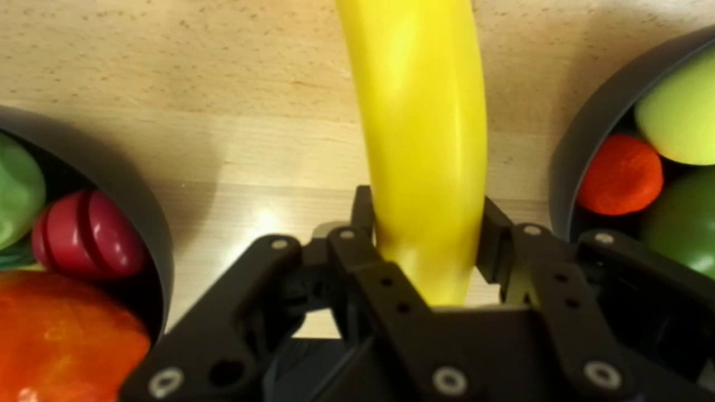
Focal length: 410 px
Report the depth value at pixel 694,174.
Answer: Around 23.4 cm.
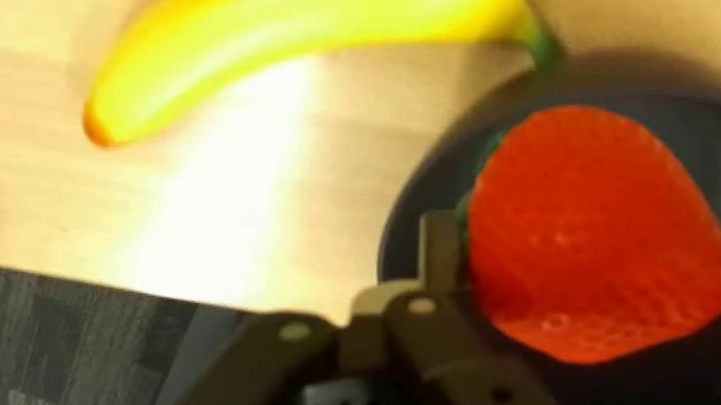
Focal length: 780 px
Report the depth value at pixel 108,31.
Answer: Around 32.8 cm.
